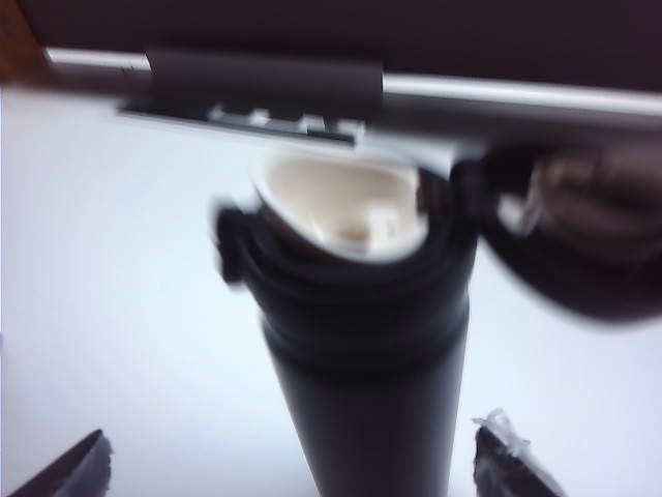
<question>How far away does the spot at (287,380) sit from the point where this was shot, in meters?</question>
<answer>About 0.137 m.</answer>
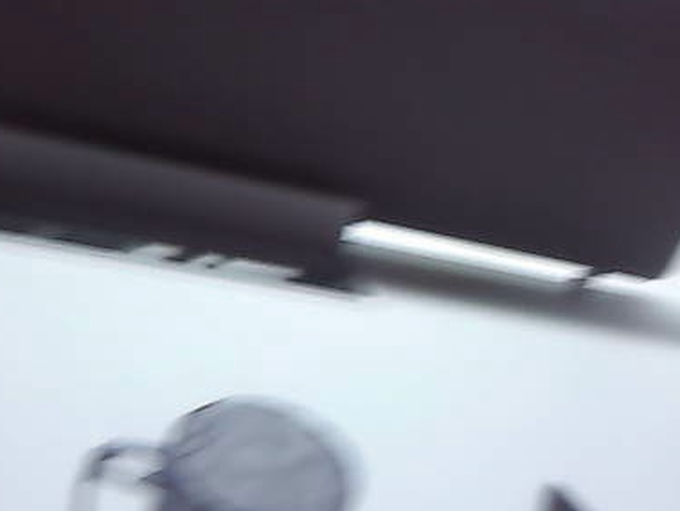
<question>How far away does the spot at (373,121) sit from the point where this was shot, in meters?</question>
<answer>About 0.794 m.</answer>
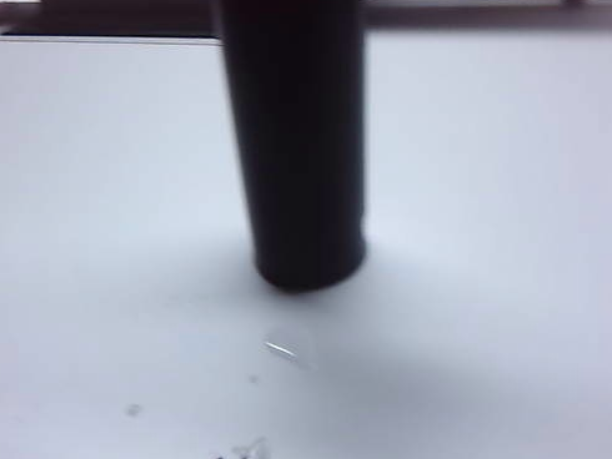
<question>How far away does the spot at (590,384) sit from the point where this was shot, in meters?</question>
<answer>About 0.240 m.</answer>
